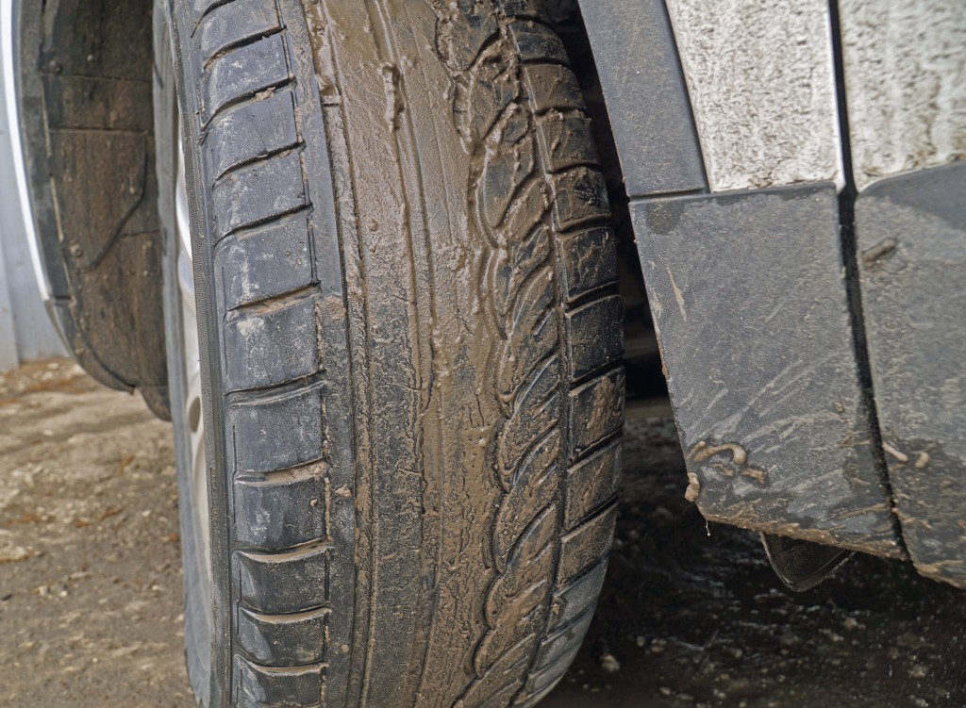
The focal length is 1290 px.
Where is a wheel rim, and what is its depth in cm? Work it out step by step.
Position in the image: (191, 370)
Endpoints: (178, 111), (206, 598)
Size in pixels = sqrt((206 - 178)**2 + (598 - 111)**2) = 488 px
True size ~ 37.0 cm
Distance = focal length * true size / size in pixels = 1290 * 37.0 / 488 = 97.8 cm
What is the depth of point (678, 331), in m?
0.661
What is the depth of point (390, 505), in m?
0.719
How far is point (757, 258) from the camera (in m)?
0.628
